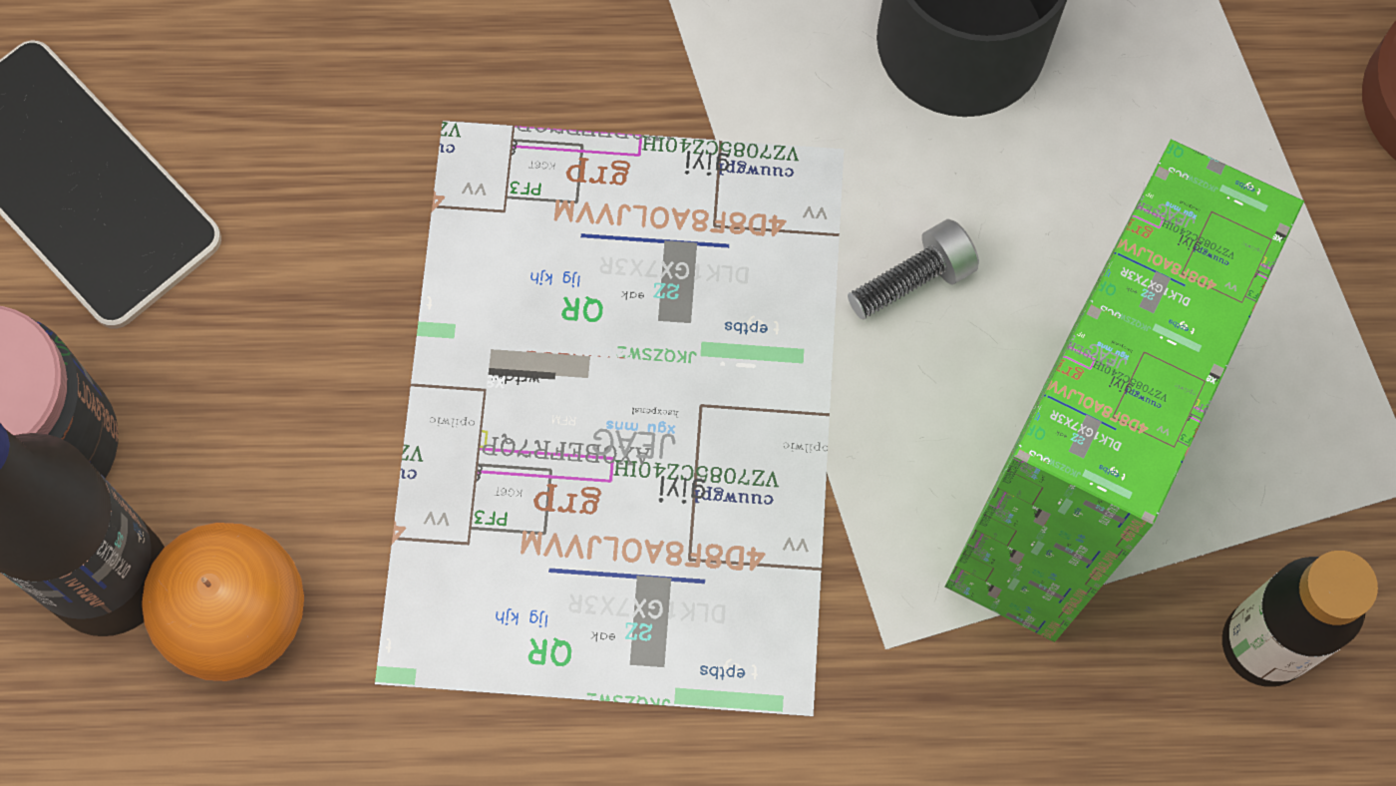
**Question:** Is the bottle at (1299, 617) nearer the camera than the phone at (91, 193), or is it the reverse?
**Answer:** The bottle.

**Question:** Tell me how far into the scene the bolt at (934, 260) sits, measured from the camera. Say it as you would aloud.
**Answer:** One hundred seven centimetres.

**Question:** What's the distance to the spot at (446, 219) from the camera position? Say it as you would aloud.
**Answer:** One hundred ten centimetres.

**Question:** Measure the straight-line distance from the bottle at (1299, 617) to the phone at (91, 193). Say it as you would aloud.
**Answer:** Sixty-three centimetres.

